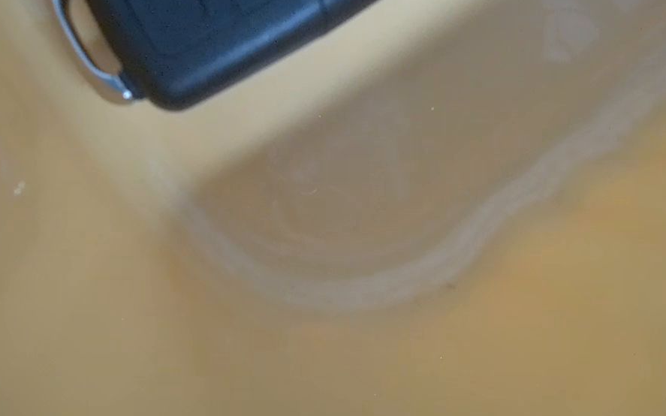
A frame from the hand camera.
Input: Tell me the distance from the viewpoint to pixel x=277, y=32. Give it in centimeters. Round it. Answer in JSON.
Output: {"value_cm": 7}
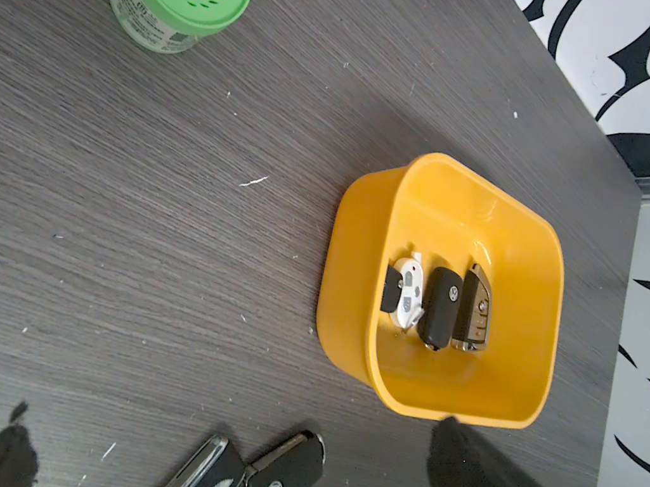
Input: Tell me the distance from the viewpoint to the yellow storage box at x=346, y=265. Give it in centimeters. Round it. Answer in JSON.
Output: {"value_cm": 30}
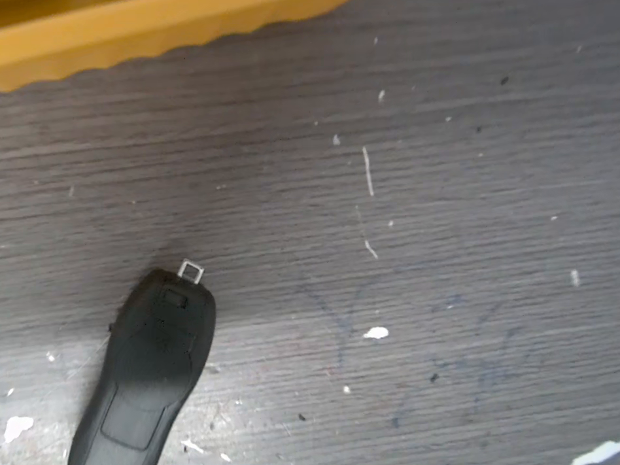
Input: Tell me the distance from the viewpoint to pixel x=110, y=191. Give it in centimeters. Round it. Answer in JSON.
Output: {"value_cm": 14}
